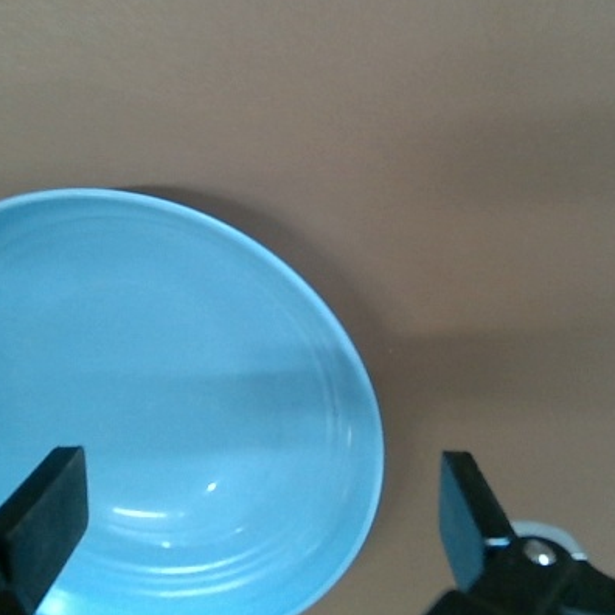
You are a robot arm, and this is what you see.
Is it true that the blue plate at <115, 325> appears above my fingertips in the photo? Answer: yes
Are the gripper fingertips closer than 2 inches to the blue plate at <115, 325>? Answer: no
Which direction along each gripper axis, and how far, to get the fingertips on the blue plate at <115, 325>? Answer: 2.4 inches left, 0.9 inches up and 2.6 inches forward
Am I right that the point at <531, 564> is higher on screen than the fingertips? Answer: no
